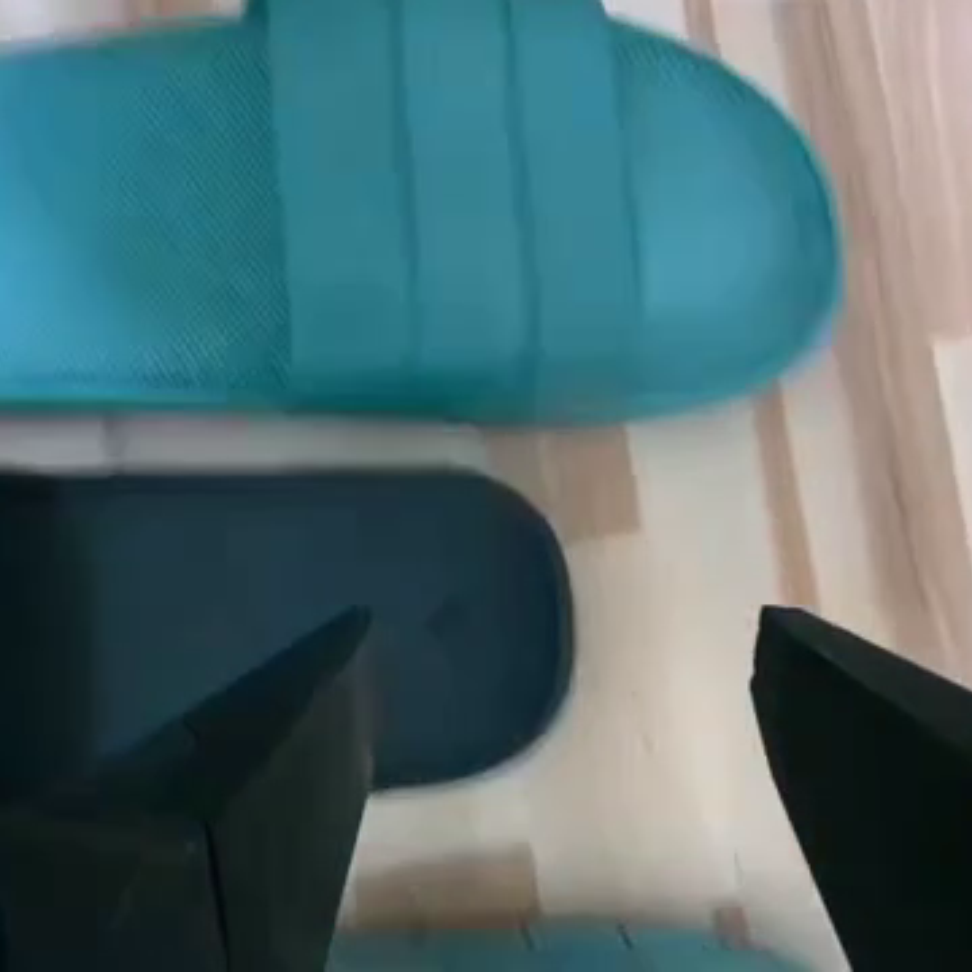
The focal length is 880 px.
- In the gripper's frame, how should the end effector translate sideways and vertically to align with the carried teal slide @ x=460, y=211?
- Left by 1.7 cm / up by 4.9 cm.
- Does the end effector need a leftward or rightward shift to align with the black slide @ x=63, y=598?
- Left.
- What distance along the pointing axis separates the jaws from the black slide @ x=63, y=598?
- About 8.0 cm.
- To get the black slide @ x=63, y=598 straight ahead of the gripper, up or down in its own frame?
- Down.
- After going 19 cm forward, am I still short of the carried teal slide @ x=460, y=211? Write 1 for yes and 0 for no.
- 0
